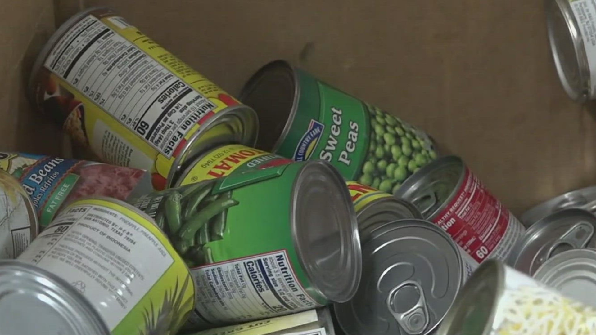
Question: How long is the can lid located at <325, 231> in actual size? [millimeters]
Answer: 70 millimetres

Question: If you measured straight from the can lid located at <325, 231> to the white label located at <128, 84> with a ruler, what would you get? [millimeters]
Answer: 139 millimetres

